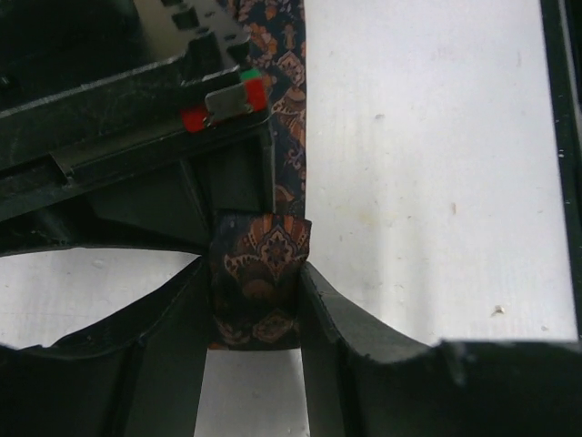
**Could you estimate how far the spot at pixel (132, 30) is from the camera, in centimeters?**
8.3cm

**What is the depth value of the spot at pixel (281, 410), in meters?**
0.160m

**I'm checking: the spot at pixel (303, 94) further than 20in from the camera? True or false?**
false

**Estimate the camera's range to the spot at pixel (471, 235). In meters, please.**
0.190m

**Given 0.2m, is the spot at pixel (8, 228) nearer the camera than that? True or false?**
true

